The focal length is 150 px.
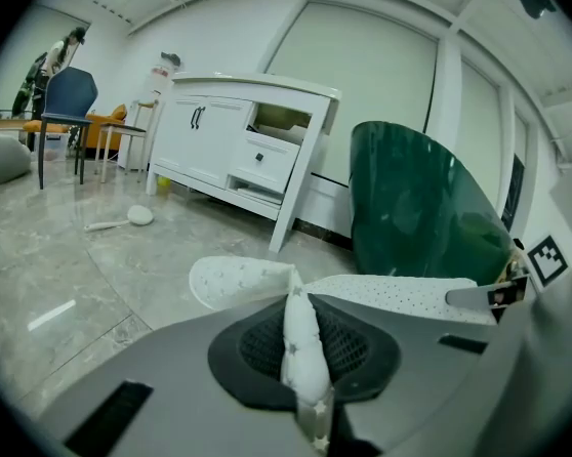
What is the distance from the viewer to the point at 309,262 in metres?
0.755

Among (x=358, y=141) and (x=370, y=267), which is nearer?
(x=358, y=141)

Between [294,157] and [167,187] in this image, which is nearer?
[294,157]

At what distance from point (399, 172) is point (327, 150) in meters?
0.808

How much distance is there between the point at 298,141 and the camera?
40.03 inches

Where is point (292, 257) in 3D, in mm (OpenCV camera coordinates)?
(32, 144, 753)

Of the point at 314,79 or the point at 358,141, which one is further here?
the point at 314,79

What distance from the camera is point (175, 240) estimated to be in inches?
21.85

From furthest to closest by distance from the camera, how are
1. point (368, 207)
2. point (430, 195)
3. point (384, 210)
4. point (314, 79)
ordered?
point (314, 79)
point (368, 207)
point (384, 210)
point (430, 195)

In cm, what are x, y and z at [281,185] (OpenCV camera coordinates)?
(-2.1, -18.5, 65.4)

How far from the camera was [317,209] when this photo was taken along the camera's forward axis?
3.643ft

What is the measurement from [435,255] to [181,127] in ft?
4.532

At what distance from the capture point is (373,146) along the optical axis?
479 millimetres

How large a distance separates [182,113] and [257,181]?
0.642m

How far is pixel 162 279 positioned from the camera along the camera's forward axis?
0.367 metres

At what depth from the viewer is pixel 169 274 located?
0.396m

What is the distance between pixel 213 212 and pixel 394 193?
100.2 cm

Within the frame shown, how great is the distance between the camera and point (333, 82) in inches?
36.75

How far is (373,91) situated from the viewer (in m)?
0.883

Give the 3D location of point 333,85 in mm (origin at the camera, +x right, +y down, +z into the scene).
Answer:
(370, -1178, 941)

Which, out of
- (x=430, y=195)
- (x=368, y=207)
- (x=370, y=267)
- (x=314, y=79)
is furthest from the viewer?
(x=314, y=79)

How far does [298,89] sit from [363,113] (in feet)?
2.530

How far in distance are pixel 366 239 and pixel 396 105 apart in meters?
1.220
